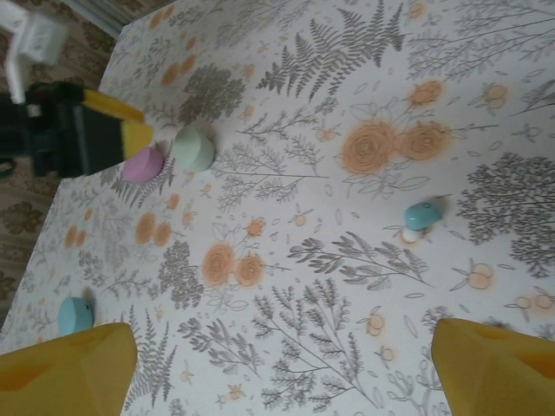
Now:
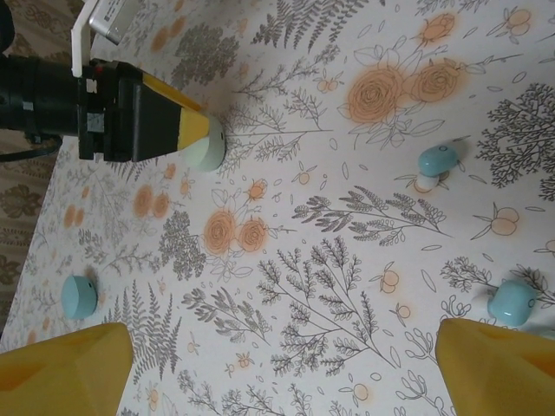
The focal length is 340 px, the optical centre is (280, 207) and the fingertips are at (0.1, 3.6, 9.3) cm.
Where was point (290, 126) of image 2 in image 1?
[289, 169]
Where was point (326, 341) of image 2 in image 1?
[314, 378]
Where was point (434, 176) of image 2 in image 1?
[419, 230]
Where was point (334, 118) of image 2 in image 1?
[330, 166]
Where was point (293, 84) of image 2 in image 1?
[294, 130]
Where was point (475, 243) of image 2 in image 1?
[453, 295]
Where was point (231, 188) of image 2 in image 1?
[232, 223]
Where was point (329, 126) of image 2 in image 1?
[325, 173]
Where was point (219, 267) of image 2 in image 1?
[216, 299]
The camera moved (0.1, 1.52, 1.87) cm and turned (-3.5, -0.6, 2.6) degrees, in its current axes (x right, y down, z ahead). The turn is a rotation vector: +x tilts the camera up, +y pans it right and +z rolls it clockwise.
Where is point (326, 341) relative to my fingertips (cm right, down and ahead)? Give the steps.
Same point in image 1: (314, 378)
Lens distortion: small, but there's too little parallax to triangulate reliably
Depth ~ 22.0 cm
Right of the camera = (x - centre x) * depth / focal length = (326 - 280) * 22.0 / 340 = 3.0 cm
Down from the camera = (y - centre y) * depth / focal length = (341 - 207) * 22.0 / 340 = 8.7 cm
Offset = (right, down, depth) - fingertips = (3.0, 8.7, 22.0) - (0.1, 3.6, 9.3) = (2.9, 5.1, 12.7) cm
Between the fingers? no
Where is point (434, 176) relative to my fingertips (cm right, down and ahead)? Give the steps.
Same point in image 1: (419, 230)
Lens distortion: small
Corrected for the turn = (419, 230) rotated by (3.5, 0.6, -2.6) degrees = (423, 203)
Disparity in y = 203 - 176 = 27 px
Pixels from centre = 203 - 207 = -4 px
Depth = (focal length * move down - pixels from centre * move ahead) / disparity = (340 * 1.52 - (-4) * 1.87) / 27 = (516.8 - (-7.48)) / 27 = 524.28 / 27 = 19.4 cm
Right of the camera = (x - centre x) * depth / focal length = (434 - 280) * 19.4 / 340 = 8.8 cm
Down from the camera = (y - centre y) * depth / focal length = (176 - 207) * 19.4 / 340 = -1.8 cm
Offset = (right, down, depth) - fingertips = (8.8, -1.8, 19.4) - (0.1, 3.6, 9.3) = (8.7, -5.4, 10.1) cm
Between the fingers? no
